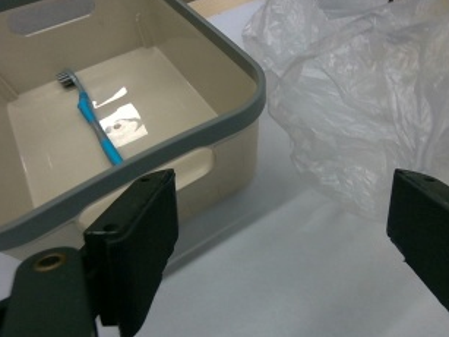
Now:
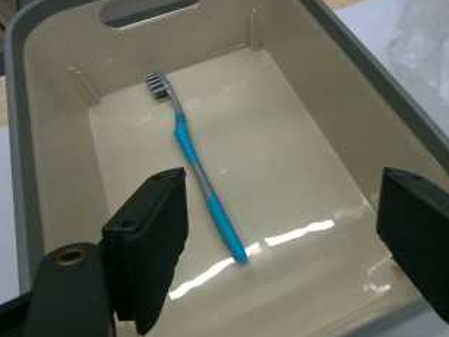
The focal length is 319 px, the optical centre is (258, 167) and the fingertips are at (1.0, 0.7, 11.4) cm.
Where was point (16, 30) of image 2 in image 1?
out of view
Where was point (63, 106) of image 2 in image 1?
out of view
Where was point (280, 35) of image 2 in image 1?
[166, 36]
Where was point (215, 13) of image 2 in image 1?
[108, 20]
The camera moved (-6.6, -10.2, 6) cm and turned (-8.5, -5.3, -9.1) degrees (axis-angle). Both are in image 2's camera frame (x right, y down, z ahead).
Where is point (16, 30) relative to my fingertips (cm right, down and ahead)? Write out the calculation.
Same point in image 1: out of view, so can't triangulate
Estimated depth ≈ 20.4 cm
Right of the camera ≈ -15.7 cm
Down from the camera ≈ -8.9 cm
Offset = (right, down, depth) - fingertips = (-15.7, -8.9, 20.4) - (1.0, 0.7, 11.4) = (-16.7, -9.6, 9.0) cm
Between the fingers? no
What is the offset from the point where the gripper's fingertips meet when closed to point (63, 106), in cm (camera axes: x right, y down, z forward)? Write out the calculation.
Same point in image 1: out of view, so can't triangulate
Estimated depth ≈ 23.4 cm
Right of the camera ≈ -14.5 cm
Down from the camera ≈ -4.5 cm
Offset = (right, down, depth) - fingertips = (-14.5, -4.5, 23.4) - (1.0, 0.7, 11.4) = (-15.5, -5.2, 12.0) cm
Between the fingers? no
